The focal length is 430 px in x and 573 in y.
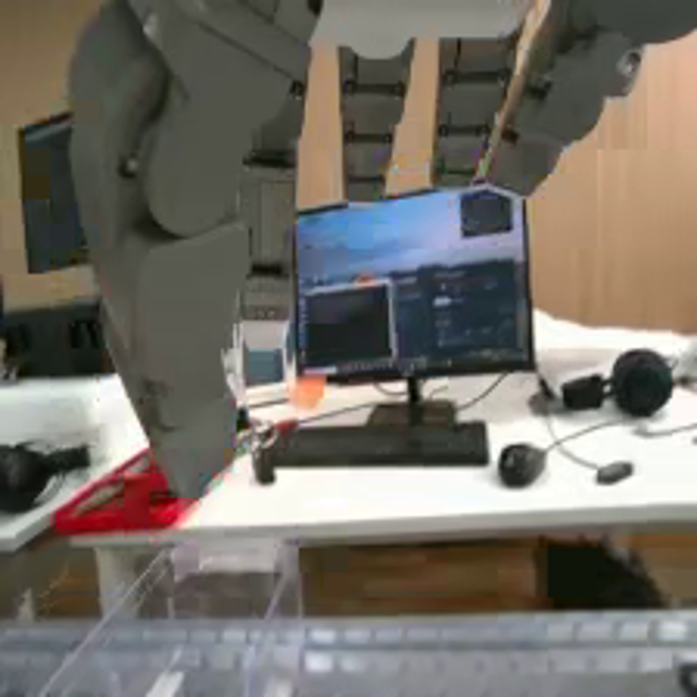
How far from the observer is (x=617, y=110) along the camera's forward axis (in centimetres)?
226.7

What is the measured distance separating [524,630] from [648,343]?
0.851m

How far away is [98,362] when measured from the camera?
3.041 ft

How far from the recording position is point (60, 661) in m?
0.311

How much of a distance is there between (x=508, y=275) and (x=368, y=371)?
336 mm

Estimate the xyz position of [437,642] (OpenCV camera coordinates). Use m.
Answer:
(0.059, 0.156, 0.296)

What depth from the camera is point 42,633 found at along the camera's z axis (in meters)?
0.341

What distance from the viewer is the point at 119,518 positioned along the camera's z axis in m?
0.650

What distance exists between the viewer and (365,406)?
3.496 feet

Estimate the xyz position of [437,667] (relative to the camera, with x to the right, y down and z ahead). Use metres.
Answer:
(0.055, 0.159, 0.278)

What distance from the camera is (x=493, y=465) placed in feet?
2.323

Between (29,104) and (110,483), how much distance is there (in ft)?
9.192

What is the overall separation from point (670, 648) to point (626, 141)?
8.374 ft

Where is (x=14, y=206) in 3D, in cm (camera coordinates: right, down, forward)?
(-217.0, -67.7, 270.6)

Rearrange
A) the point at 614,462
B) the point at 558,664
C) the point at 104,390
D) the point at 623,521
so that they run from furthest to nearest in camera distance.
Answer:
1. the point at 104,390
2. the point at 614,462
3. the point at 623,521
4. the point at 558,664

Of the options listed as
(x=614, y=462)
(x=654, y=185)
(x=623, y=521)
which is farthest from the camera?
(x=654, y=185)

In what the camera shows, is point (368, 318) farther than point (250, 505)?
Yes

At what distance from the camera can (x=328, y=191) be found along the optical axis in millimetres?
2518

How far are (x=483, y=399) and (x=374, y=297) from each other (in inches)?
12.82

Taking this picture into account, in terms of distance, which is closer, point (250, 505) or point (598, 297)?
point (250, 505)

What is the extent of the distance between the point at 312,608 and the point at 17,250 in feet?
8.414

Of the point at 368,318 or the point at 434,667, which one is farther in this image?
the point at 368,318

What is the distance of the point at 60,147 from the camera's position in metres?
1.144
